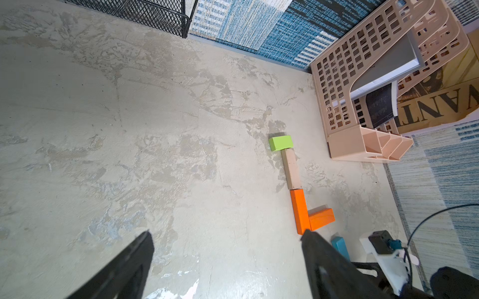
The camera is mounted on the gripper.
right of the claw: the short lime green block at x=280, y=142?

Yes

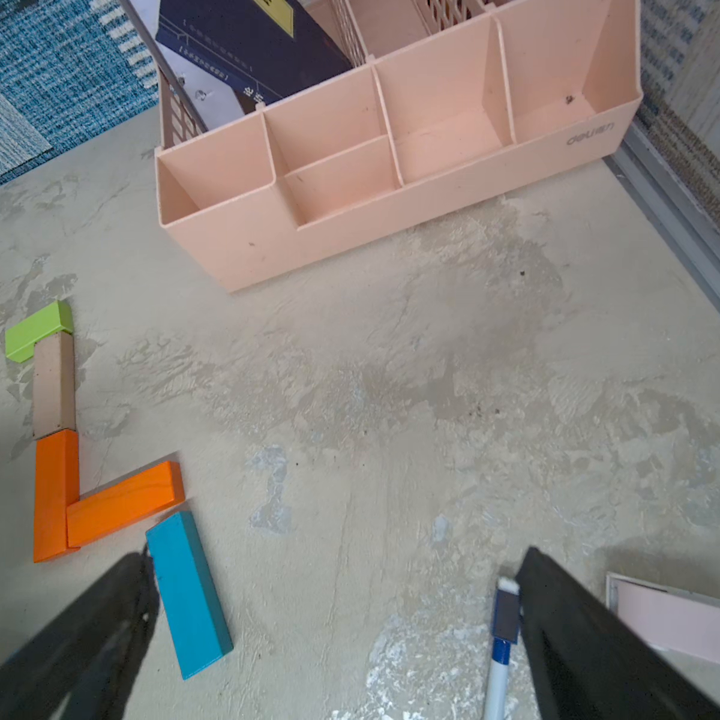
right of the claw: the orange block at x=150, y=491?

No

